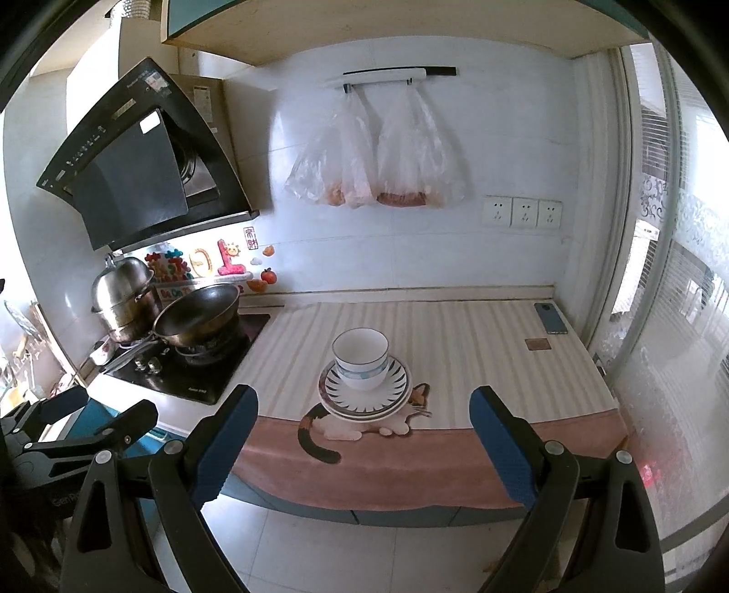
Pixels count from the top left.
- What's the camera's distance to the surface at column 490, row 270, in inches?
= 32.9
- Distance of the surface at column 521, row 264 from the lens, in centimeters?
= 80.3
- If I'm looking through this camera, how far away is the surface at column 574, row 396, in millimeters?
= 514
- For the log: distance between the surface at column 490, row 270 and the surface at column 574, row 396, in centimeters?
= 47.4
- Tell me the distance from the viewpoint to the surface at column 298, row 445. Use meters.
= 0.535
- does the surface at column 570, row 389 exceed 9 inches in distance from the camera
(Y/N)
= Y
